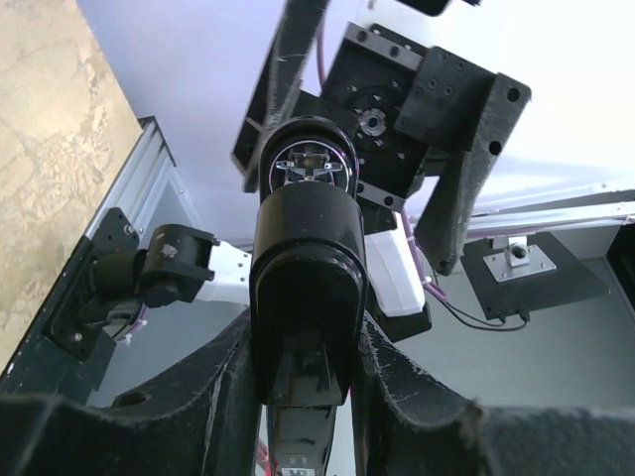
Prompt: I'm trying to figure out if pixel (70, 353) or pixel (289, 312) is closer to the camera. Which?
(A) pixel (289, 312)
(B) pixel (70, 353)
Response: (A)

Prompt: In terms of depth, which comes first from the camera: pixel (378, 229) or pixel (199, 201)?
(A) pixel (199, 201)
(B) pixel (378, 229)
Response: (B)

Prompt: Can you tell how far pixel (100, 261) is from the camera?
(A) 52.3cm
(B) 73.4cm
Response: (A)

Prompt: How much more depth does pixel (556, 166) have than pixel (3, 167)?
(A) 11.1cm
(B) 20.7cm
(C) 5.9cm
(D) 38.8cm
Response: (D)

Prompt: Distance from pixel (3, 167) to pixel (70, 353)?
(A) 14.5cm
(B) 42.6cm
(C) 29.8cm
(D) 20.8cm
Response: (D)

